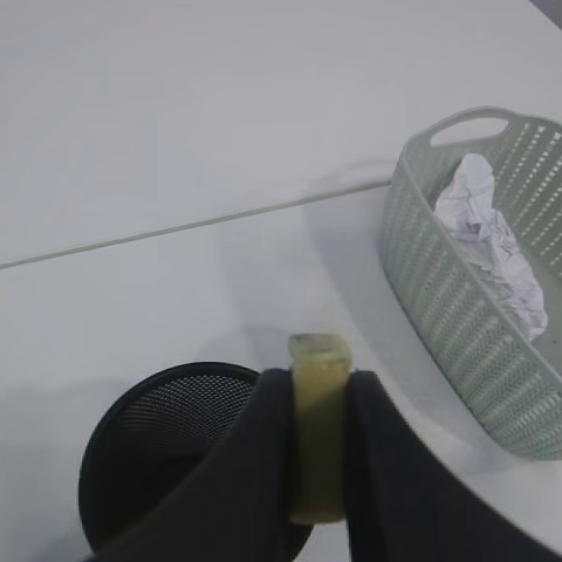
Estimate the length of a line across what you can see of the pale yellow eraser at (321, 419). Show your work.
Real size ~ 3.6 cm
Edge pixels: (321, 334), (322, 523)
Size in pixels = sqrt((322 - 321)**2 + (523 - 334)**2) = 189 px
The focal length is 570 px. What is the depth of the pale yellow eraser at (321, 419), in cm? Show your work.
Depth = focal length * real size / size in pixels = 570 * 3.6 / 189 = 10.9 cm
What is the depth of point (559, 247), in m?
0.427
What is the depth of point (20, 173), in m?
0.395
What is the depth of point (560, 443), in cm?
29.5
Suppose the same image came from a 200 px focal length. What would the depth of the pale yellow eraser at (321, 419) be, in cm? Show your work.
Depth = focal length * real size / size in pixels = 200 * 3.6 / 189 = 3.8 cm
